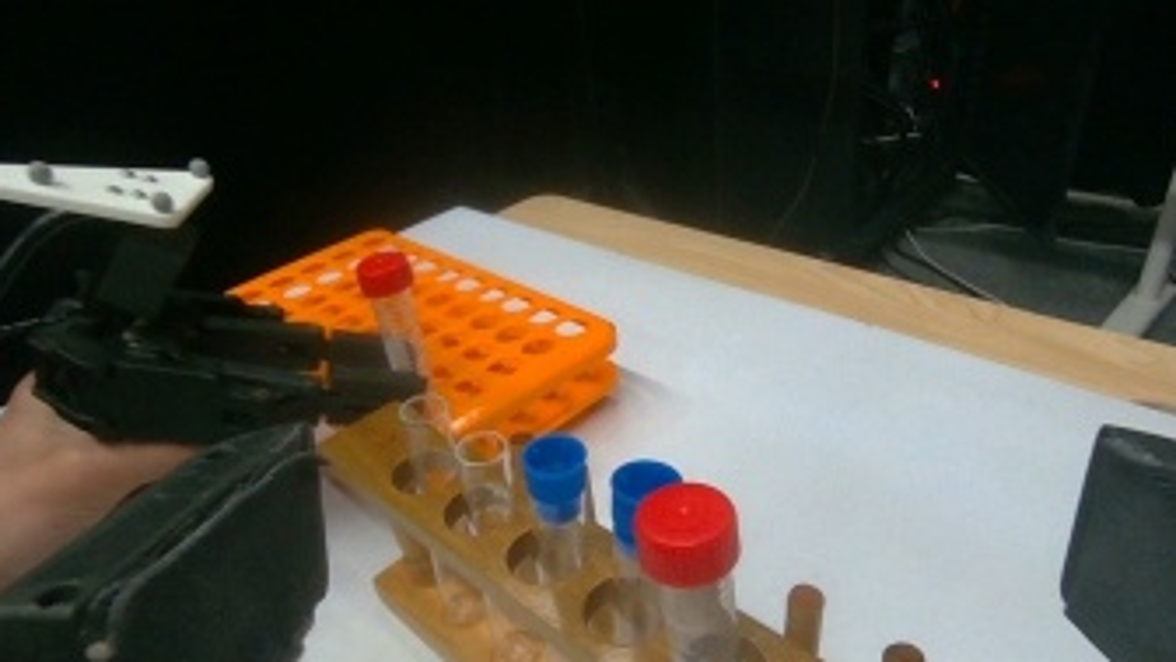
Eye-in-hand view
Could you work out how the red cap at [684, 523] must move to reach the orange rack at [519, 348], in terms of the camera's left/right, up/down and forward/back?
A: left 6.0 cm, down 5.3 cm, forward 22.8 cm B: right 6.0 cm, up 5.3 cm, forward 22.8 cm C: left 6.0 cm, up 5.3 cm, forward 22.8 cm D: right 6.0 cm, down 5.3 cm, forward 22.8 cm
C: left 6.0 cm, up 5.3 cm, forward 22.8 cm
I need to know whether the red cap at [684, 523] is too wide for fingers that open to 5 cm. Is it?
A: Yes B: No
B: No
